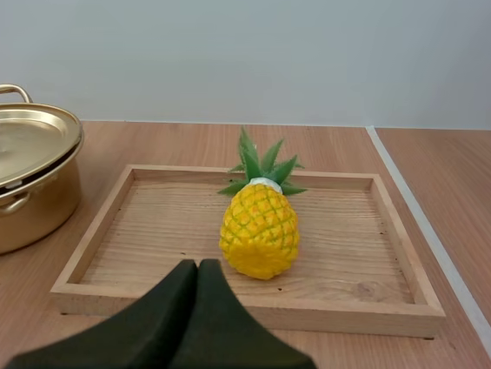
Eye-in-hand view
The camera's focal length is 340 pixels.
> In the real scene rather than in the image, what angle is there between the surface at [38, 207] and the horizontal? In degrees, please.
76°
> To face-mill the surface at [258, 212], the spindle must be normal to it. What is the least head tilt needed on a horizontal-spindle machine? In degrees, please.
81°
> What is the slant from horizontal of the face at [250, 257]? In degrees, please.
85°
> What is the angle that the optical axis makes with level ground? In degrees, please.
37°
